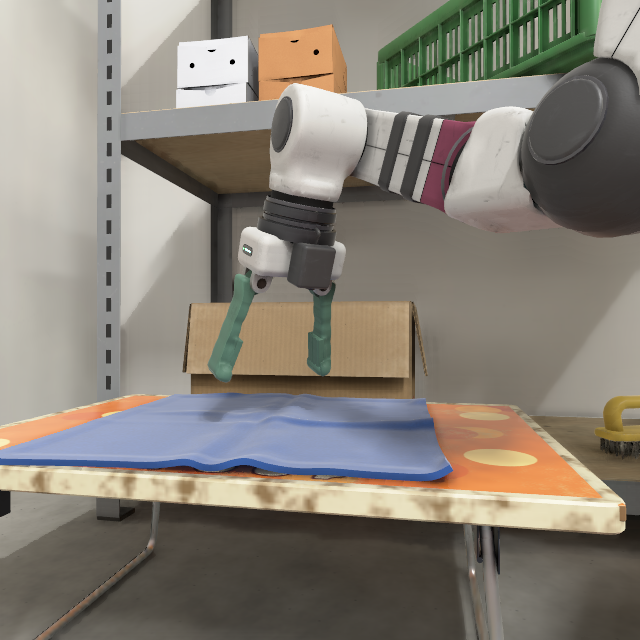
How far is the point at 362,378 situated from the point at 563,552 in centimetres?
34.0

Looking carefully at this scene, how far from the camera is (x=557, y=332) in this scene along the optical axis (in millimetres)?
1057

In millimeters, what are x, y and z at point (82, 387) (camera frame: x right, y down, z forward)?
(-512, 146, 1114)

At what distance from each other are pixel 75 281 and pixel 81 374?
19.9 cm

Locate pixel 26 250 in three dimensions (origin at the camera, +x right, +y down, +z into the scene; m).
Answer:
(-0.544, -0.129, 0.959)

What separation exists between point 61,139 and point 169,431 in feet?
2.82

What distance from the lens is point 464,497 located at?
0.946 ft

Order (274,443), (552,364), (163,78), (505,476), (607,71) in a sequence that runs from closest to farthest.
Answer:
(607,71)
(505,476)
(274,443)
(552,364)
(163,78)

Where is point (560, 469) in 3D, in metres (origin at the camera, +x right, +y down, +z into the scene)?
(0.159, 0.099, 0.341)

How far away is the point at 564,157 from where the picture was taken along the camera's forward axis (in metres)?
0.23

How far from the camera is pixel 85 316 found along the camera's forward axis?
1.12 meters

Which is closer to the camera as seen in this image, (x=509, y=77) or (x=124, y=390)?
(x=509, y=77)

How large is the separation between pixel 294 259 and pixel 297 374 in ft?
1.20

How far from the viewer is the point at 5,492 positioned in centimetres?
40.0

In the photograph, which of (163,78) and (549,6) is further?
(163,78)

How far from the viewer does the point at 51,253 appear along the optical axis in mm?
1023

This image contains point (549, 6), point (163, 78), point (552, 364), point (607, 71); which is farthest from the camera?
point (163, 78)

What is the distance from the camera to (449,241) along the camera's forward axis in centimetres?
110.1

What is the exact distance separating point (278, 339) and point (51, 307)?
1.730ft

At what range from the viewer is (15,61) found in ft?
3.07

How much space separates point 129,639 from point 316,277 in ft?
1.22

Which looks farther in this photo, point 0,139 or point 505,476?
point 0,139

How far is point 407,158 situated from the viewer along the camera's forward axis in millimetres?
376
